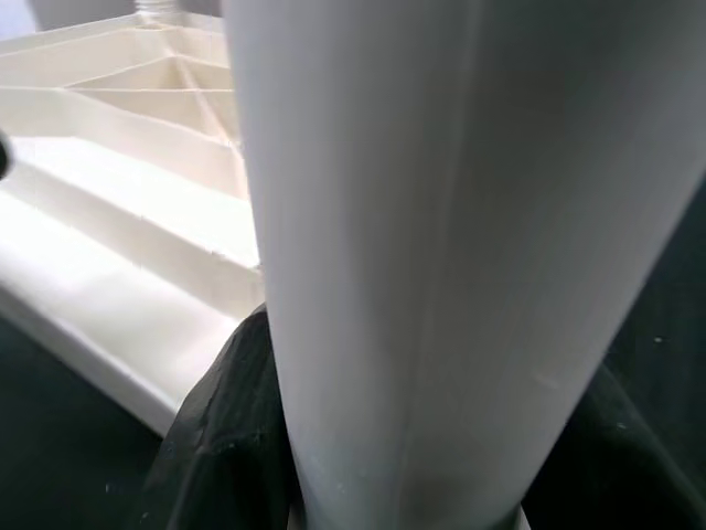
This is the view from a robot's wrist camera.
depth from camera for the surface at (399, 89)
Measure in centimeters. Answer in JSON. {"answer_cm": 4.4}
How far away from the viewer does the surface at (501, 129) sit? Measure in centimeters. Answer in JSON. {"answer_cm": 4.4}
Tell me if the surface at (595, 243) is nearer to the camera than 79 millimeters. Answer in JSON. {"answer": true}
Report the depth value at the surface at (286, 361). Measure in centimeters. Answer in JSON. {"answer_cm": 5.8}
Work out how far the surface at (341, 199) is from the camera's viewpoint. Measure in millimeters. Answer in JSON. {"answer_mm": 52}
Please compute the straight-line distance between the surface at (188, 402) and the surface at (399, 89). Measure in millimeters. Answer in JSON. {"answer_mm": 49}
